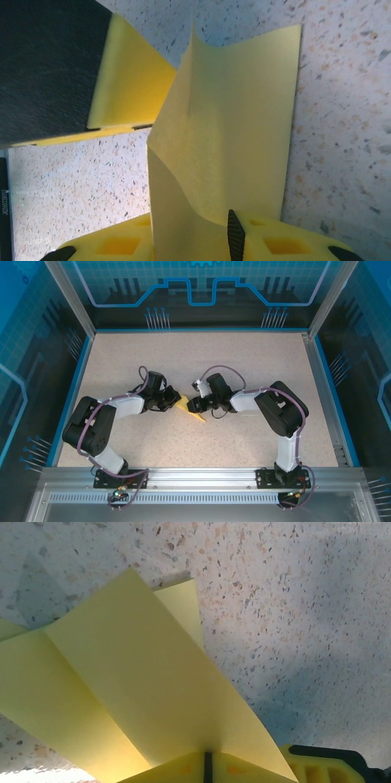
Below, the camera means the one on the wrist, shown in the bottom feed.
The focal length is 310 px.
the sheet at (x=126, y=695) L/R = left
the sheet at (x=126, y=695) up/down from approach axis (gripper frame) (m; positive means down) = -0.024
